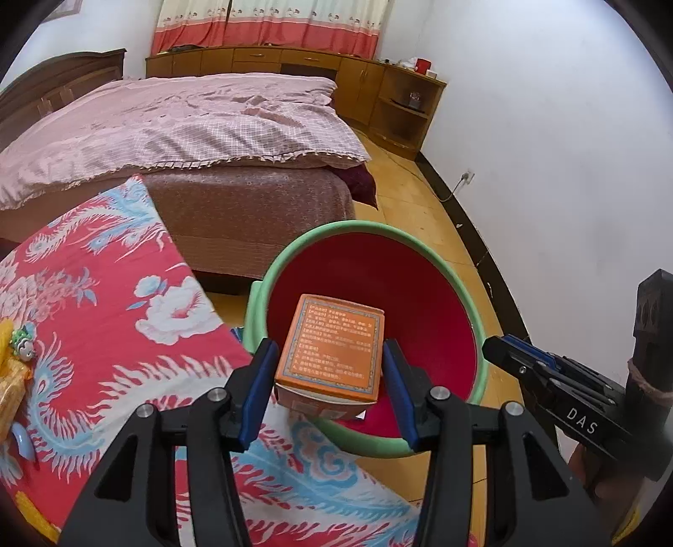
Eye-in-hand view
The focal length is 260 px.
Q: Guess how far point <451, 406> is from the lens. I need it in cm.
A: ~6.8 centimeters
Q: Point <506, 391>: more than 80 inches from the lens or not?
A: No
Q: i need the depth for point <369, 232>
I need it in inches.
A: ~11.8 inches
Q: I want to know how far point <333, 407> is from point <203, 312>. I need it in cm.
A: ~12.6 centimeters
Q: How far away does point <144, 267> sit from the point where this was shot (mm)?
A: ~189 millimeters
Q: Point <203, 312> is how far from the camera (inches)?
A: ~6.9 inches
